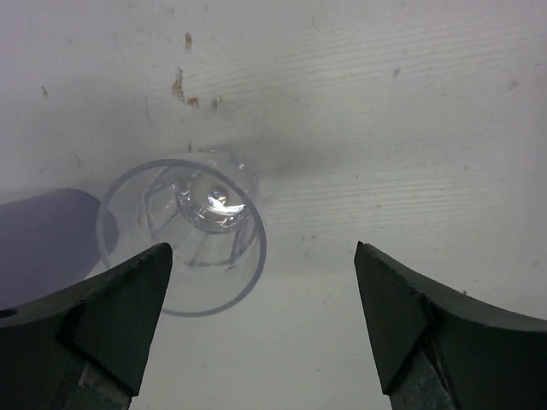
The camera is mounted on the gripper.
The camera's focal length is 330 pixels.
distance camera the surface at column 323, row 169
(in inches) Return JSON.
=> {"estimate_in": 9.3}
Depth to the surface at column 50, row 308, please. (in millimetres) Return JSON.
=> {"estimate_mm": 77}
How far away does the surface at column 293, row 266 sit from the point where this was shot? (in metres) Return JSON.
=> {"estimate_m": 0.261}
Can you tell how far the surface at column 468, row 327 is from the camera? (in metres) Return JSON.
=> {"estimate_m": 0.068}
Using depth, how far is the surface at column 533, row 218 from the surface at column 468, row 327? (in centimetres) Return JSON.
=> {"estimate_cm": 22.5}
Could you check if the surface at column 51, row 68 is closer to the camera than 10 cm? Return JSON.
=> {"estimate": false}
